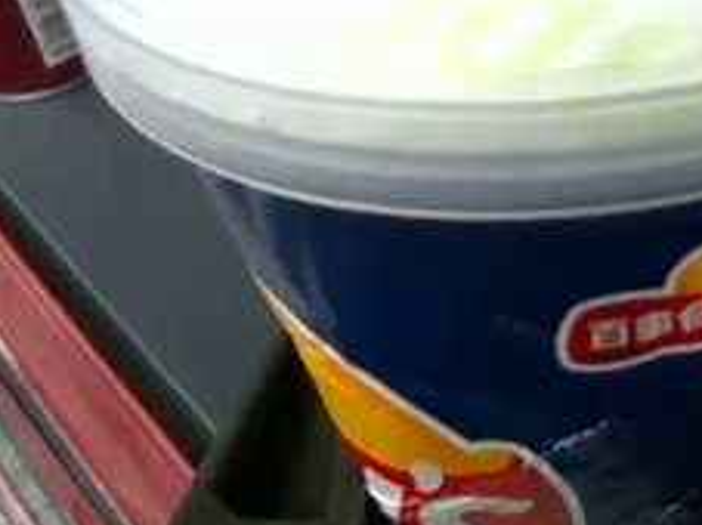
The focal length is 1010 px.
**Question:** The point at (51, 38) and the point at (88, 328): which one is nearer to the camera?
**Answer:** The point at (88, 328).

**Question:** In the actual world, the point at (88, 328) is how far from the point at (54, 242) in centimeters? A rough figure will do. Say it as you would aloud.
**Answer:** Three centimetres.

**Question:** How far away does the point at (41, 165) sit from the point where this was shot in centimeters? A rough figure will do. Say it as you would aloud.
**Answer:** Thirty-seven centimetres.

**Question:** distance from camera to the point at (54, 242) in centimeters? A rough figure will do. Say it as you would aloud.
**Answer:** Thirty-five centimetres.

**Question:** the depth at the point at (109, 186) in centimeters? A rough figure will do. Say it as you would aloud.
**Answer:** Thirty-six centimetres.

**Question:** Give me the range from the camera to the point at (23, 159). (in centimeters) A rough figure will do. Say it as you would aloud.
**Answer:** Thirty-eight centimetres.

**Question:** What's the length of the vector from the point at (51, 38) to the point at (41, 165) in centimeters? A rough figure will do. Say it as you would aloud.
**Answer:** Five centimetres.

